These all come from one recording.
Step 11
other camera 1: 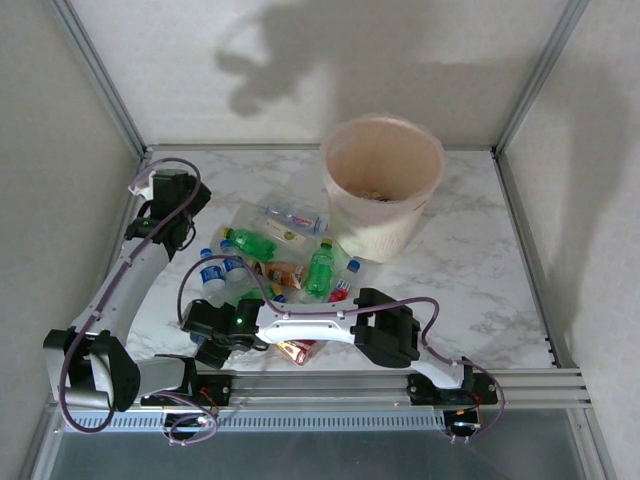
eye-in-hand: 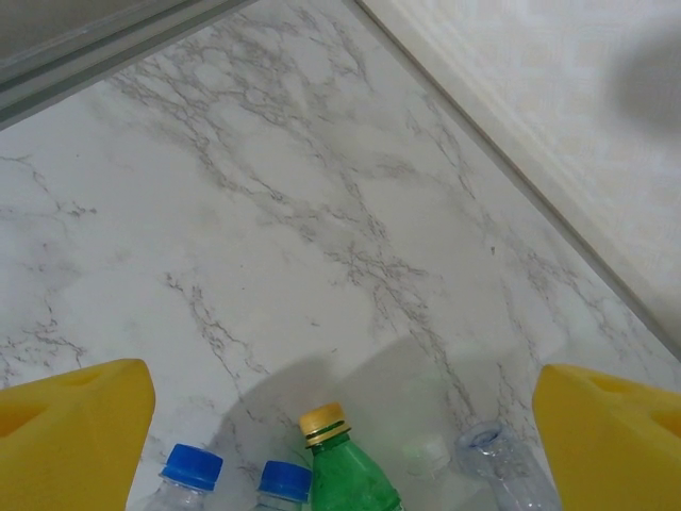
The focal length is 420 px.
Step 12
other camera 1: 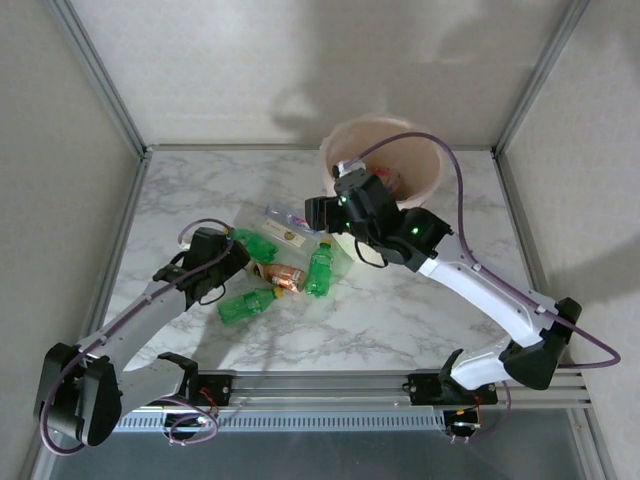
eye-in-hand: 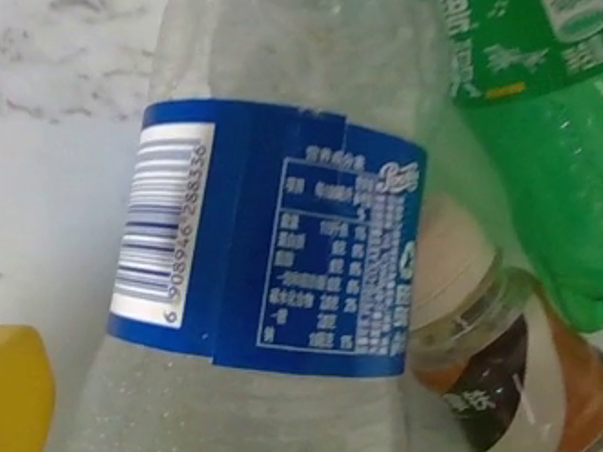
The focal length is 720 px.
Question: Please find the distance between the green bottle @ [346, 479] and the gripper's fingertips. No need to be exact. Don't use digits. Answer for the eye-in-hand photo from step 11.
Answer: Nineteen centimetres.

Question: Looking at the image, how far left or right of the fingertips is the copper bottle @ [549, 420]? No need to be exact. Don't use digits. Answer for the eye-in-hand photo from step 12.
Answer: Right: four centimetres.

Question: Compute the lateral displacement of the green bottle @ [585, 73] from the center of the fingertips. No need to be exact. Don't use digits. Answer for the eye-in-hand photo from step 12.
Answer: Right: five centimetres.

